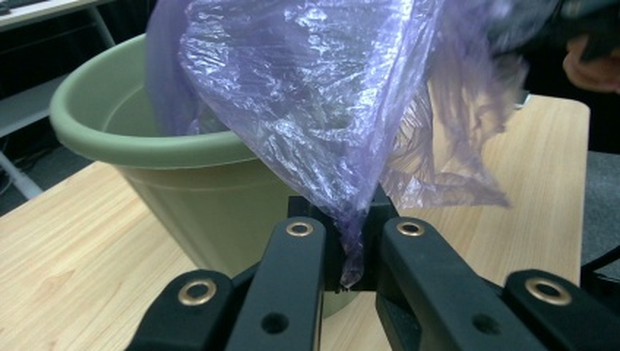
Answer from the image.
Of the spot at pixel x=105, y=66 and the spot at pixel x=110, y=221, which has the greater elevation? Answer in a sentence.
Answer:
Of the spot at pixel x=105, y=66 and the spot at pixel x=110, y=221, the spot at pixel x=105, y=66 is higher.
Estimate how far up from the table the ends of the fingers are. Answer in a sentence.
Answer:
The tool tip's height over the table is 18.1 cm.
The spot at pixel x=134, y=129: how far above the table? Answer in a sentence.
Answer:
Measured up from the table, the spot at pixel x=134, y=129 is at 14.9 cm.
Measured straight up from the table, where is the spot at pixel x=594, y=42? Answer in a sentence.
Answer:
The spot at pixel x=594, y=42 is 18.6 cm above the table.
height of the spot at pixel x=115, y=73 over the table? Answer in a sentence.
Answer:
Measured up from the table, the spot at pixel x=115, y=73 is at 18.5 cm.
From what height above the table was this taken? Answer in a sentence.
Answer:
The camera is 25.4 cm above the table.
